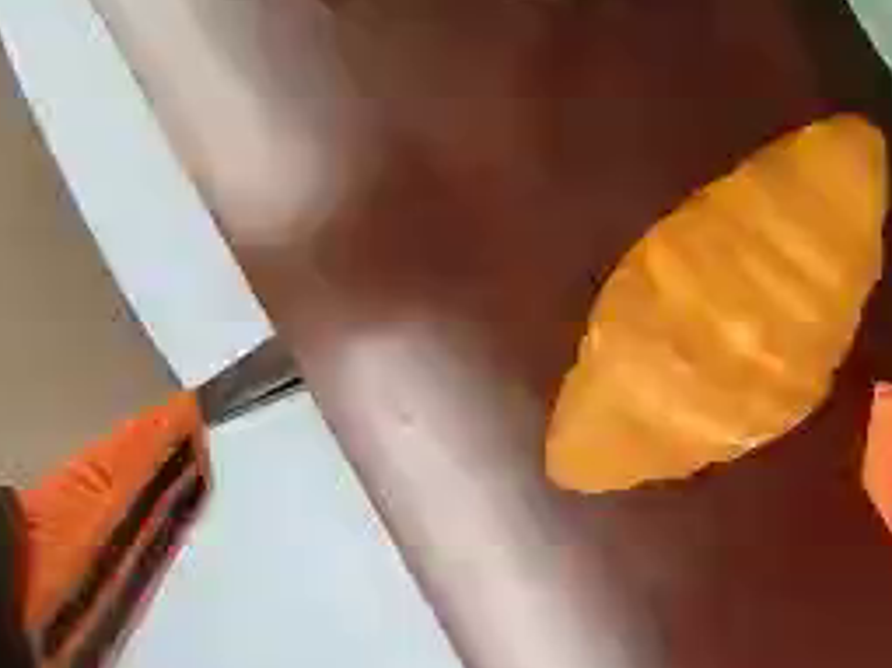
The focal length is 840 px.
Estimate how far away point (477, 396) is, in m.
0.307
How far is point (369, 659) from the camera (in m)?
1.308
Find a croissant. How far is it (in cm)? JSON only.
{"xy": [718, 340], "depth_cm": 22.0}
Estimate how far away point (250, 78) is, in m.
0.347
